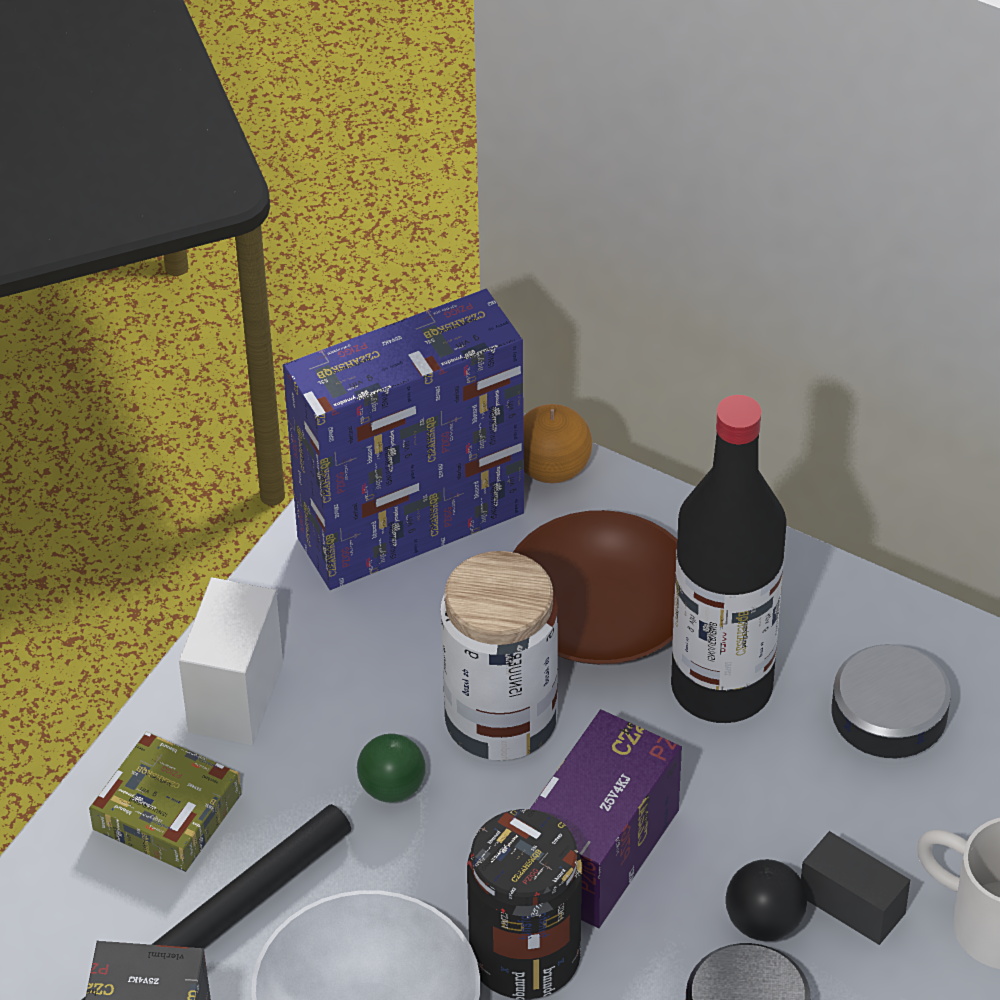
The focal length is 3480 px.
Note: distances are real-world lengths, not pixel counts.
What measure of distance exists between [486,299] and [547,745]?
33.1 cm

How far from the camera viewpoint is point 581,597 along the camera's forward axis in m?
2.63

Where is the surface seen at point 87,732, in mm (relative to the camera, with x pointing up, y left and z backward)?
(-246, 436, -3681)

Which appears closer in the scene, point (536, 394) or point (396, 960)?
point (396, 960)

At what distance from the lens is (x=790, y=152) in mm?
2594

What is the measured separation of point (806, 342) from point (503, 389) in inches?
11.49

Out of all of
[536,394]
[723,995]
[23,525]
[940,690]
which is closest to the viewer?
[723,995]

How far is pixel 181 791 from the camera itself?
248.7cm

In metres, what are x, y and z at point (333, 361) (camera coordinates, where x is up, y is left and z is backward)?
(0.101, 0.121, -2.526)

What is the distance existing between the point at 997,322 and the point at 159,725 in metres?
0.69

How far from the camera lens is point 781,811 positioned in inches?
98.62

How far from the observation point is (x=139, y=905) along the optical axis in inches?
96.78

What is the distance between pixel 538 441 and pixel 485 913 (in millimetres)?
466

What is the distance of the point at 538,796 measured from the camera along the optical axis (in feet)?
7.94

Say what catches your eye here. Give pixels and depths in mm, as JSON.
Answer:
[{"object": "block", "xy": [855, 887], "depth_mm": 2411}]

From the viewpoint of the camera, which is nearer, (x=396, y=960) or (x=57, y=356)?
(x=396, y=960)

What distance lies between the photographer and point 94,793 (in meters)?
2.52

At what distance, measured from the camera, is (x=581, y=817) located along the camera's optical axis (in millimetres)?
2406
